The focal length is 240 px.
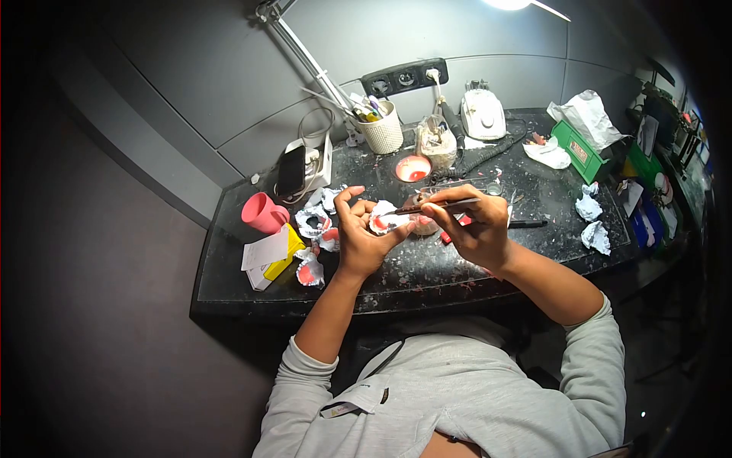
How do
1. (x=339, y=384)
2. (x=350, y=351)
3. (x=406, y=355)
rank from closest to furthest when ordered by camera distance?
1. (x=406, y=355)
2. (x=339, y=384)
3. (x=350, y=351)

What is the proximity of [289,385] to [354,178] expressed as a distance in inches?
18.74

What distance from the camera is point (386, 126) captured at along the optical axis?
0.481m

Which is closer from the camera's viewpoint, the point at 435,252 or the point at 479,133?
the point at 435,252

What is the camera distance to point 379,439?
19.2 centimetres

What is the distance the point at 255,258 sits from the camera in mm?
518

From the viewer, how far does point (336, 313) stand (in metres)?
0.371

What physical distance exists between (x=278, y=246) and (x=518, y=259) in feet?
1.538

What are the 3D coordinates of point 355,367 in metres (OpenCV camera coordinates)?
(-0.012, 0.249, 0.418)

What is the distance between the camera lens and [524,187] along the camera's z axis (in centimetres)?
39.4

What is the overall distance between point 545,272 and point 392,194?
0.344m

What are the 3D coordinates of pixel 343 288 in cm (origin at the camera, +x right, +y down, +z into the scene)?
(-2.9, 7.4, 36.7)

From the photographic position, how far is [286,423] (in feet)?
0.809

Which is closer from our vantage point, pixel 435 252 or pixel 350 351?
pixel 435 252

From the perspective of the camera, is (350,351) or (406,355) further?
(350,351)

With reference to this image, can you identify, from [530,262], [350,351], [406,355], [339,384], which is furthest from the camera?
[350,351]

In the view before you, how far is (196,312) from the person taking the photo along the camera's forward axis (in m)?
0.594

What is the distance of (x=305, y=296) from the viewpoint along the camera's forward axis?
464 millimetres

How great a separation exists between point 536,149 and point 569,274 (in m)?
0.306

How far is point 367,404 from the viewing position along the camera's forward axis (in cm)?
24.0

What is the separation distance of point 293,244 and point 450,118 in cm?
47.2

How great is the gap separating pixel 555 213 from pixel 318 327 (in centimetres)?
50.0

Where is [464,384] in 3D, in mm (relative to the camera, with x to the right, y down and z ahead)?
(139, 195, 255)
